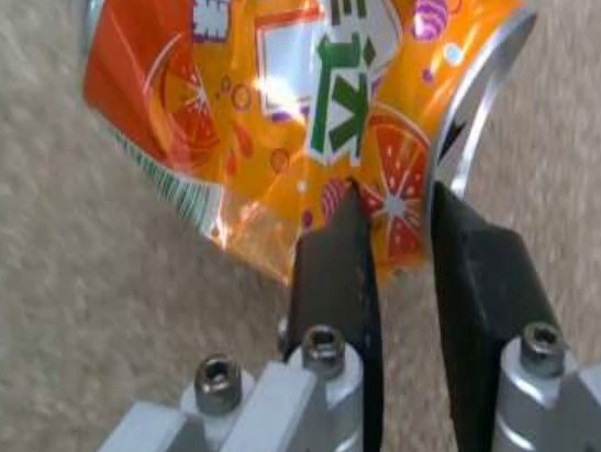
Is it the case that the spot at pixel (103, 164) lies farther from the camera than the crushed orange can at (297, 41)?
Yes
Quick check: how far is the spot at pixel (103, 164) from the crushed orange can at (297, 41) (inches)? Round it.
Measured point to point, the spot at pixel (103, 164) and the crushed orange can at (297, 41) are 4 in apart.
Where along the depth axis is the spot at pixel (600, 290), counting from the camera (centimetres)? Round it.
Seen from the camera, the spot at pixel (600, 290) lies at a depth of 17 cm.
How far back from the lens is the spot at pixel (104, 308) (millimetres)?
The spot at pixel (104, 308) sits 174 mm from the camera.
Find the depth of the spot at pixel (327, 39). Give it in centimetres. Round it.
The spot at pixel (327, 39) has a depth from the camera of 12 cm.
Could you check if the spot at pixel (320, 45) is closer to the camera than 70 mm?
No
